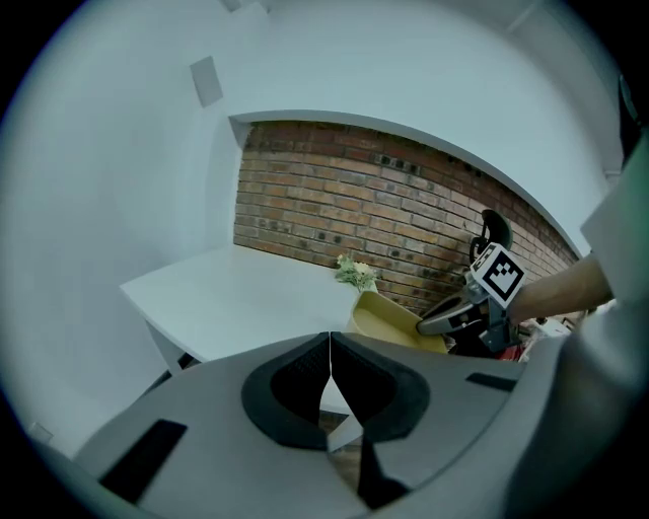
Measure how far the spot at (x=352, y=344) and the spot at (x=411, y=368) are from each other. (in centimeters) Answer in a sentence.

The actual distance between the spot at (x=352, y=344) and the spot at (x=411, y=368) is close to 4 cm.

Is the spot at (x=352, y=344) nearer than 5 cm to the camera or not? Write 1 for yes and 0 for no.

0

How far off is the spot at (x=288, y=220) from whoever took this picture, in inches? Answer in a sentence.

The distance between the lens and the spot at (x=288, y=220) is 29 in.

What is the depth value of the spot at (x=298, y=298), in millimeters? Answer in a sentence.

The camera sees the spot at (x=298, y=298) at a depth of 464 mm.

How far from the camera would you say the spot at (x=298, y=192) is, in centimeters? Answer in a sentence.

Looking through the camera, the spot at (x=298, y=192) is about 69 cm away.

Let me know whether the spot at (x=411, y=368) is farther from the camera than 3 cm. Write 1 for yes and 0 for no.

1

